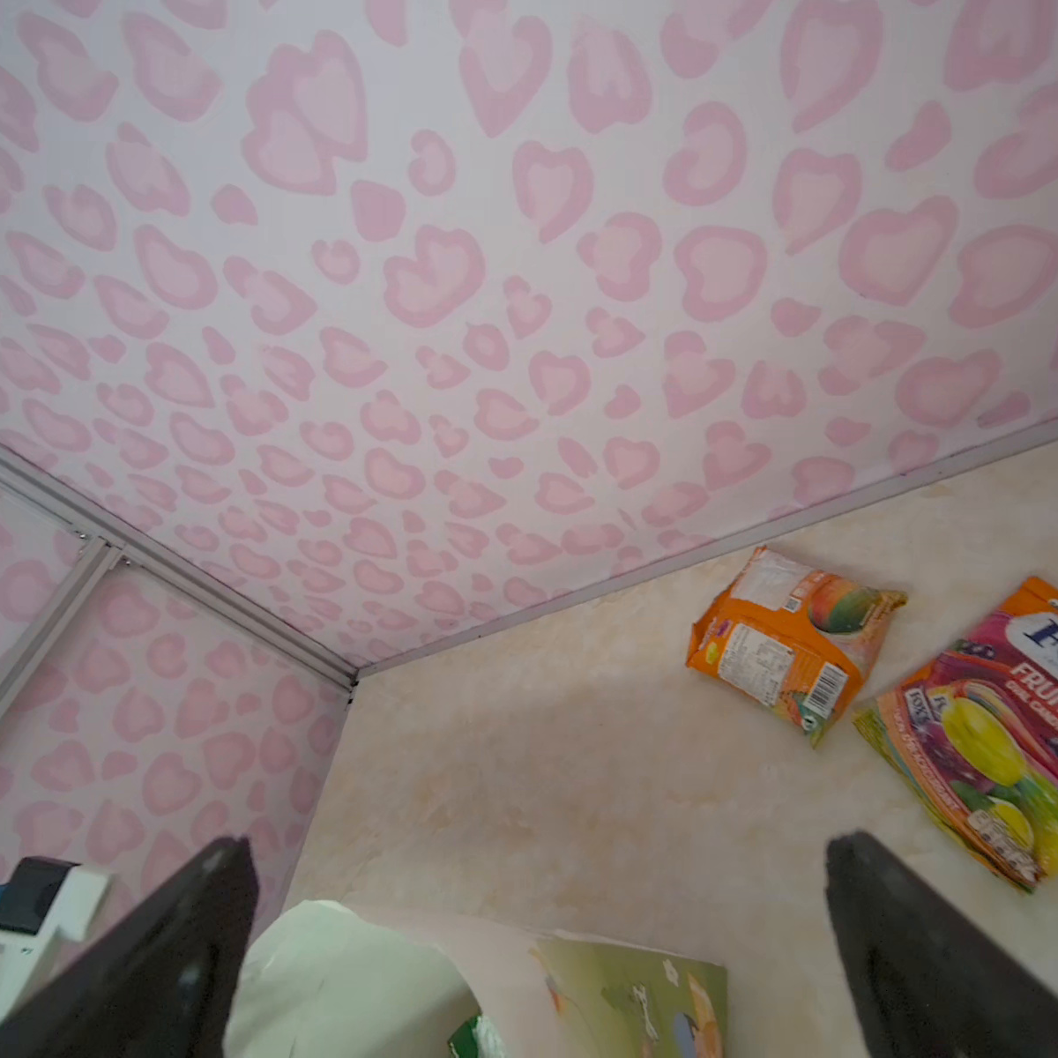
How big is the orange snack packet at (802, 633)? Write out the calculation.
Physical span ~ 13.0 cm
Edge pixels: (728, 586), (867, 674)
Span in pixels = sqrt((867 - 728)**2 + (674 - 586)**2) = 165 px
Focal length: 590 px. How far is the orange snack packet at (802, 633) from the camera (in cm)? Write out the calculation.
Depth = focal length * physical span / span in pixels = 590 * 13.0 / 165 = 46.5 cm
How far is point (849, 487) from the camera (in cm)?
57.2
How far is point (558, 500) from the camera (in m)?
0.656
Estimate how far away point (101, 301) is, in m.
0.565
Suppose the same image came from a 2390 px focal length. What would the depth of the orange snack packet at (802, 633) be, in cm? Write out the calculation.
Depth = focal length * physical span / span in pixels = 2390 * 13.0 / 165 = 188.3 cm
